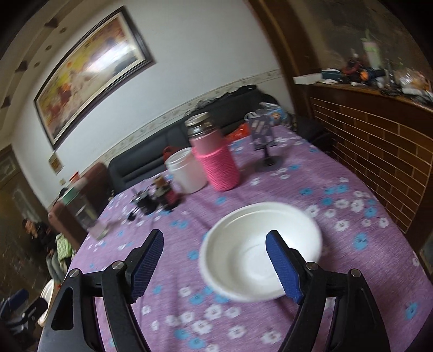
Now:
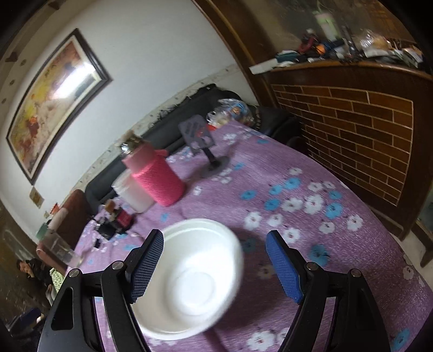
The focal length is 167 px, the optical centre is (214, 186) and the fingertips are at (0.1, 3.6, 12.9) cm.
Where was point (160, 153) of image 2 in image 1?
[226, 140]
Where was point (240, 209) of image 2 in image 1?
[300, 201]
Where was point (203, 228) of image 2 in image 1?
[279, 210]
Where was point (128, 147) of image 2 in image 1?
[201, 128]
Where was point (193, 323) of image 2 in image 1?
[259, 292]
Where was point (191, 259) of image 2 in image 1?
[258, 237]
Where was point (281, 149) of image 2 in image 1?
[330, 160]
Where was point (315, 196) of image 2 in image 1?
[358, 200]
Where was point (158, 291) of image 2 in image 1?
[227, 259]
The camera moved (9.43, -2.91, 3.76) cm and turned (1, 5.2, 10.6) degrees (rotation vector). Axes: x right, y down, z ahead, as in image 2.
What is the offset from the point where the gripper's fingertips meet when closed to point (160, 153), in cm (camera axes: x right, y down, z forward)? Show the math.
Match in image 1: (226, 140)
Lens distortion: too large to triangulate
Depth: about 33.8 cm
Right of the camera: about -11.4 cm
Down from the camera: about -7.2 cm
From the fingertips = (right, down, depth) - fingertips = (-11.4, -7.2, 33.8) - (0.1, 3.6, 12.9) = (-11.5, -10.8, 20.9) cm
Is that point where the fingertips would close? no
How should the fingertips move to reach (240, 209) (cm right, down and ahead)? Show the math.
Match in image 1: (300, 201)
Lens distortion: too large to triangulate
Depth: about 24.7 cm
Right of the camera = (x - centre x) * depth / focal length = (240 - 214) * 24.7 / 167 = 3.8 cm
Down from the camera = (y - centre y) * depth / focal length = (209 - 186) * 24.7 / 167 = 3.4 cm
From the fingertips = (right, down, depth) - fingertips = (3.8, 3.4, 24.7) - (0.1, 3.6, 12.9) = (3.7, -0.2, 11.8) cm
Is that point where the fingertips would close? no
